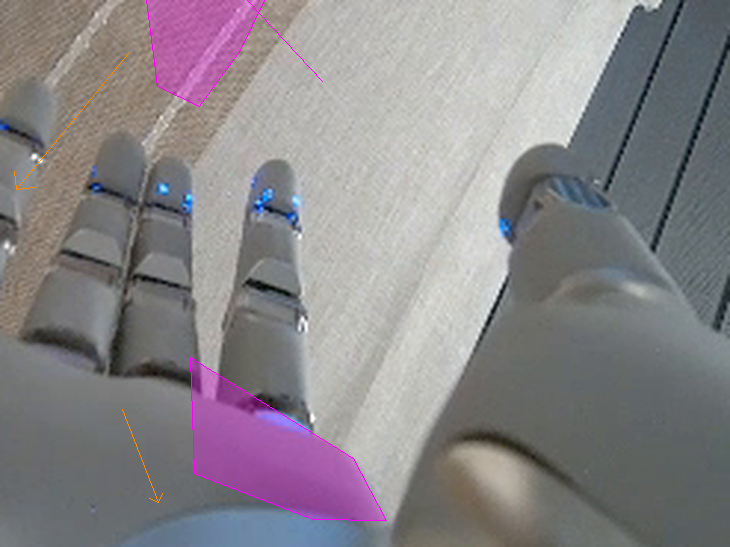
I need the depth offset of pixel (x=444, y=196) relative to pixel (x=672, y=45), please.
About -49.4 in.
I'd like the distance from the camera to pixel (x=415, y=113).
It's roughly 34.1 in from the lens.
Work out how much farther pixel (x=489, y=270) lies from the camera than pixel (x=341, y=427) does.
5.9 in farther.
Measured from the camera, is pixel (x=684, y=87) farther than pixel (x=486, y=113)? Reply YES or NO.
YES
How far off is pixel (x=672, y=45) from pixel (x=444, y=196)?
Close to 62.7 in.
